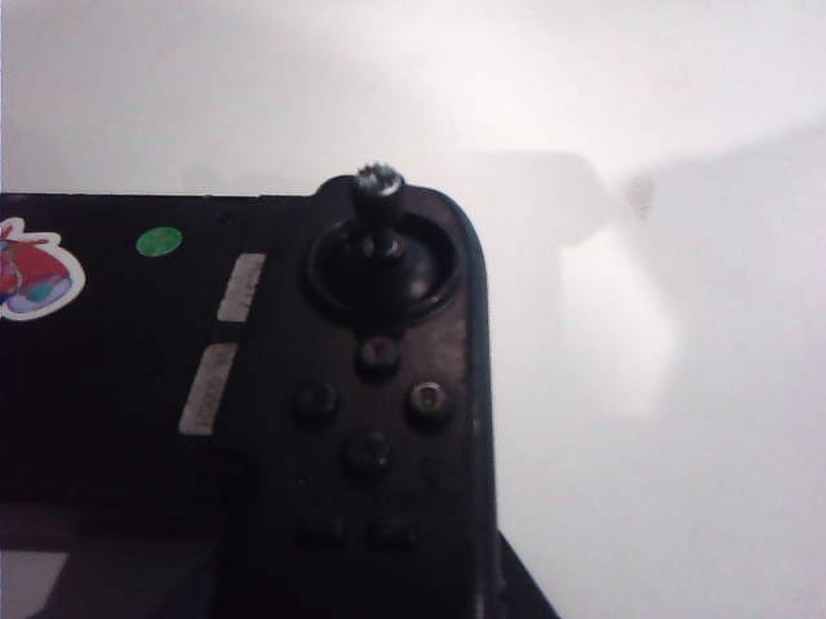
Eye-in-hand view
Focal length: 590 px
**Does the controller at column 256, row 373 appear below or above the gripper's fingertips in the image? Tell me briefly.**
The controller at column 256, row 373 appears above the gripper's fingertips in the image.

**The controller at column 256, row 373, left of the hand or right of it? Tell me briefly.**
Measured against the claw, the controller at column 256, row 373 lies left.

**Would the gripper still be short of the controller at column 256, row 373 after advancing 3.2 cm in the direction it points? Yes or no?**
no

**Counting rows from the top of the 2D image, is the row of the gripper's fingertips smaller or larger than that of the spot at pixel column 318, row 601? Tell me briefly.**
The row number is smaller for the gripper's fingertips.

